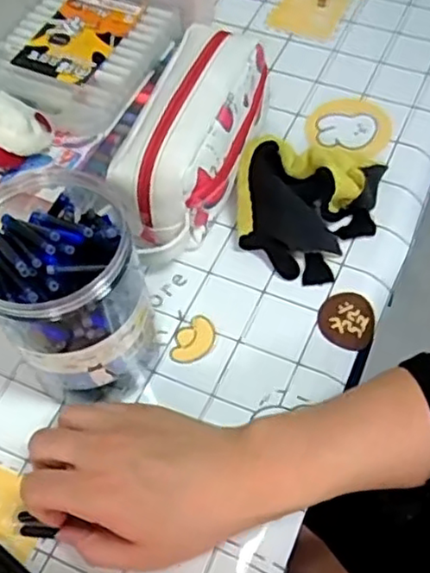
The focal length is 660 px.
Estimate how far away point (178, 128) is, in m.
0.505
